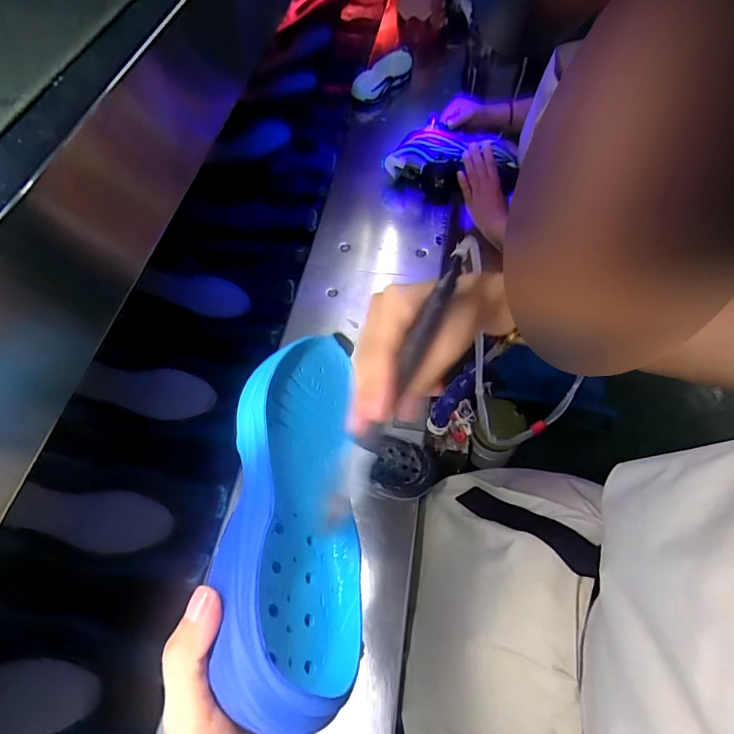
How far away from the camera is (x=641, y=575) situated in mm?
226

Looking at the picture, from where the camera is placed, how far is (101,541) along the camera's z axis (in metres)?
0.548

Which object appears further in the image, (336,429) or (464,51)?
(464,51)

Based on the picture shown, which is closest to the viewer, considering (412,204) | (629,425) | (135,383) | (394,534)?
(394,534)

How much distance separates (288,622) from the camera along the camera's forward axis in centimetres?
21.7

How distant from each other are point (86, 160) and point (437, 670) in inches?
46.60

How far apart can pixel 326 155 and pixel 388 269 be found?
0.465 m

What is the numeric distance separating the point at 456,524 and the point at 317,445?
0.255 metres

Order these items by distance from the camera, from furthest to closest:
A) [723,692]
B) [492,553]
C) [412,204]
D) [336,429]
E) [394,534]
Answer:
[412,204] → [394,534] → [492,553] → [336,429] → [723,692]

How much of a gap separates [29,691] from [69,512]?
189 mm

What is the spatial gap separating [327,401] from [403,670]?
333 mm

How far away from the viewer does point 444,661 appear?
412mm

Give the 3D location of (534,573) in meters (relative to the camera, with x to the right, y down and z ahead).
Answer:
(0.147, 0.181, 0.376)

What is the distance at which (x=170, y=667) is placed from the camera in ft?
0.597

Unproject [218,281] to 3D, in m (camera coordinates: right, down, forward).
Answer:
(-0.266, -0.152, 0.765)

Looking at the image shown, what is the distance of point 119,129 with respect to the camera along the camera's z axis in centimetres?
89.0

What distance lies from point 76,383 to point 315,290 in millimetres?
384

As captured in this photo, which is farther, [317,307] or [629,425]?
[629,425]

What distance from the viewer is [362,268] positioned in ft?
2.472

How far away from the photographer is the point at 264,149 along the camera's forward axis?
3.288 ft

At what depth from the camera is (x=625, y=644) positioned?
0.744ft

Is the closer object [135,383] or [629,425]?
[135,383]

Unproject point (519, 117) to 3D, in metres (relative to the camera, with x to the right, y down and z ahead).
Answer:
(0.328, -0.536, 0.921)
